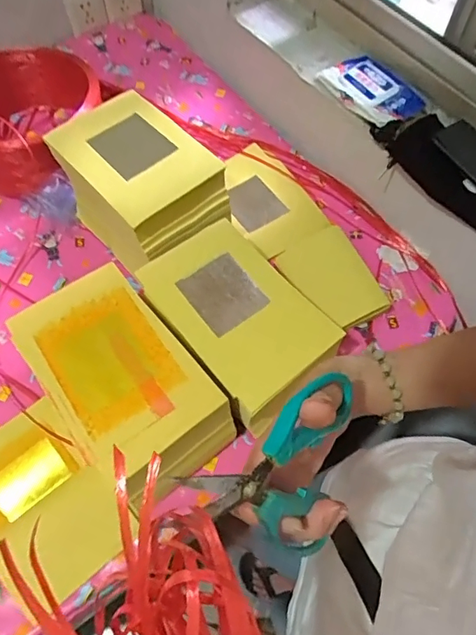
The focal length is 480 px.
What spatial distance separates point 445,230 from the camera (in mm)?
695

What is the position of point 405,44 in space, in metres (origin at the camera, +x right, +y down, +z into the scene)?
(0.261, -0.426, 0.747)

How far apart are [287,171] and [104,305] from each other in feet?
1.49

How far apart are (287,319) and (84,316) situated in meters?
0.26

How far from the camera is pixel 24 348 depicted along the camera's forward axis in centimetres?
58.8

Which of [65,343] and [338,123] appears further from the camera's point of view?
[338,123]

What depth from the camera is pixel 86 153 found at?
2.207ft

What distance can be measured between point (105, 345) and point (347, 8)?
70.5cm

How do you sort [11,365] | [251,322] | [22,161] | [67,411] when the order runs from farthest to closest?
[22,161]
[11,365]
[251,322]
[67,411]

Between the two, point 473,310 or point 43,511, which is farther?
point 473,310

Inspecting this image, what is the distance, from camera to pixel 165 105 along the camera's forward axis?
3.237 feet

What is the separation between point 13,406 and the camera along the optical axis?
67.0cm

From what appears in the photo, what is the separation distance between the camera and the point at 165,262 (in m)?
0.66

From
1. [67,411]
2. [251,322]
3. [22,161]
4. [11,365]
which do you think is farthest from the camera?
[22,161]

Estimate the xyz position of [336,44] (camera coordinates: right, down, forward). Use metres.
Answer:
(0.184, -0.507, 0.890)

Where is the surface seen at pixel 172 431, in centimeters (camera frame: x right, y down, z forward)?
(-7.3, 12.8, 53.7)

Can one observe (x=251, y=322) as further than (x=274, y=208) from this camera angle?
No

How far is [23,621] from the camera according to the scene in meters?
0.56

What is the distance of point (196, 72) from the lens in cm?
101.5

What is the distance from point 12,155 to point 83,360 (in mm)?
420

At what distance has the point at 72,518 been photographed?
57.5 cm

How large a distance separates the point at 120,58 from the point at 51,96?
0.728 ft

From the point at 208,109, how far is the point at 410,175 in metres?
0.49
